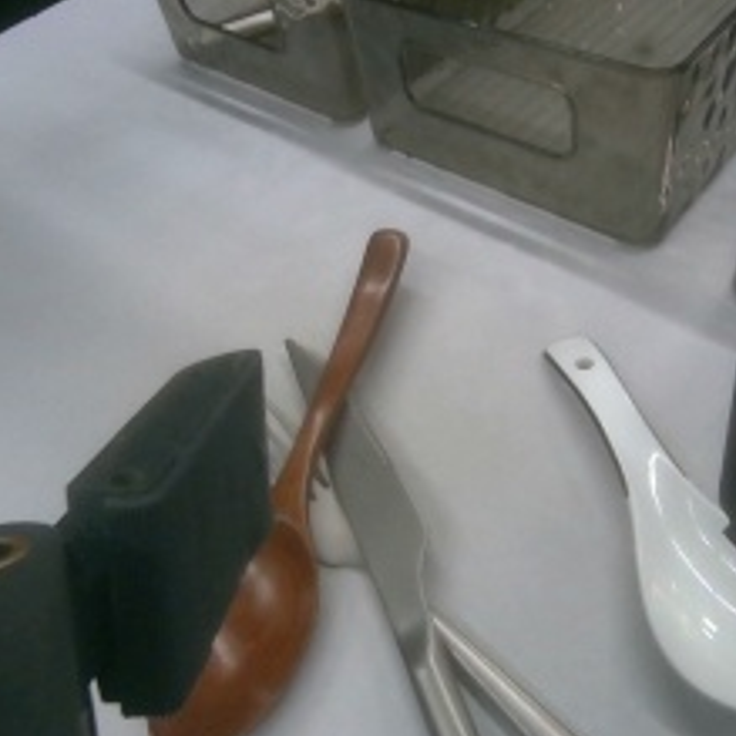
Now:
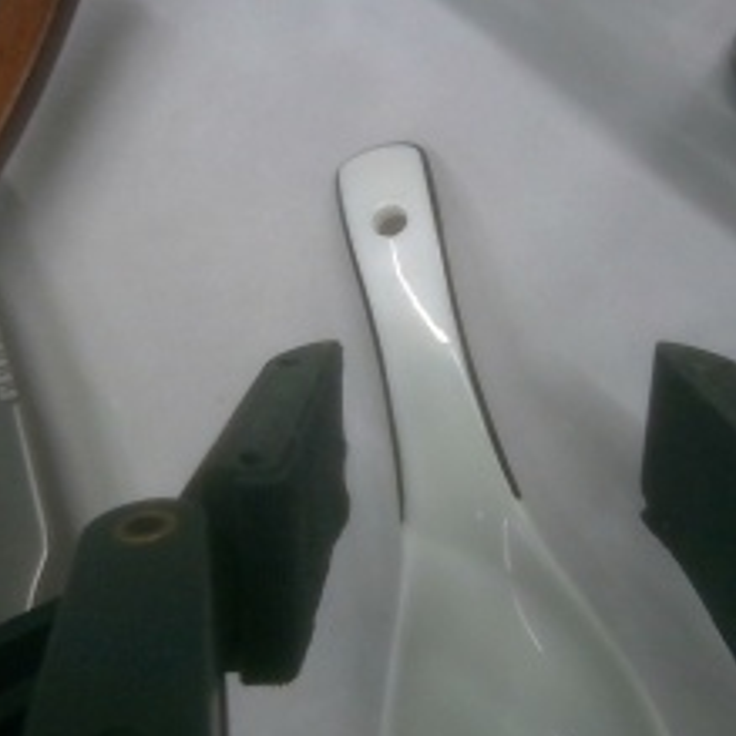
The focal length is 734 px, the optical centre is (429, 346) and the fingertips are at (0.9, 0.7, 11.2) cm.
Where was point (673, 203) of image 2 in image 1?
[724, 350]
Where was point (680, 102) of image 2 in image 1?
[713, 307]
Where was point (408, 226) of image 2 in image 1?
[595, 365]
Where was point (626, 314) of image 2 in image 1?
[713, 401]
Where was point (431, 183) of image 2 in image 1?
[598, 348]
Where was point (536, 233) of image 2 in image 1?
[656, 370]
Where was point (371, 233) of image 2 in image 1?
[576, 370]
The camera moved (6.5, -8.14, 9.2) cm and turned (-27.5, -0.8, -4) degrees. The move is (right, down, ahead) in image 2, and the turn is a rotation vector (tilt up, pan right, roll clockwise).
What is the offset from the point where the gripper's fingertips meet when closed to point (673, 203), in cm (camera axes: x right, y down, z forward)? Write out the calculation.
Match in image 1: (724, 350)
Lens distortion: small
With the camera's turn undone = (724, 350) rotated by (27.5, 0.8, 4) degrees = (784, -7)
Parallax in y = -7 − 203 = -210 px
Pixels from centre = -7 − 346 = -353 px
Depth = (focal length × move down − pixels from centre × move ahead) ÷ parallax = (734 × (-8.14) − (-353) × 9.2) ÷ (-210) = (-5974.76 − (-3247.6)) ÷ (-210) = -2727.16 ÷ (-210) = 13.0 cm
Right of the camera = (x − centre x) × depth ÷ focal length = (673 − 429) × 13.0 ÷ 734 = 4.3 cm
Down from the camera = (y − centre y) × depth ÷ focal length = (203 − 346) × 13.0 ÷ 734 = -2.5 cm
From the fingertips = (right, down, depth) − fingertips = (4.3, -2.5, 13.0) − (0.9, 0.7, 11.2) = (3.4, -3.2, 1.8) cm
Between the fingers? no
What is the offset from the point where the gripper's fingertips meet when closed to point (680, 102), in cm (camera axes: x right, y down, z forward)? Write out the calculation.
Match in image 1: (713, 307)
Lens distortion: small
With the camera's turn undone = (713, 307) rotated by (27.5, 0.8, 4) degrees = (785, -63)
Parallax in y = -63 − 102 = -165 px
Pixels from centre = -63 − 346 = -409 px
Depth = (focal length × move down − pixels from centre × move ahead) ÷ parallax = (734 × (-8.14) − (-409) × 9.2) ÷ (-165) = (-5974.76 − (-3762.8)) ÷ (-165) = -2211.96 ÷ (-165) = 13.4 cm
Right of the camera = (x − centre x) × depth ÷ focal length = (680 − 429) × 13.4 ÷ 734 = 4.6 cm
Down from the camera = (y − centre y) × depth ÷ focal length = (102 − 346) × 13.4 ÷ 734 = -4.5 cm
From the fingertips = (right, down, depth) − fingertips = (4.6, -4.5, 13.4) − (0.9, 0.7, 11.2) = (3.7, -5.2, 2.2) cm
Between the fingers? no
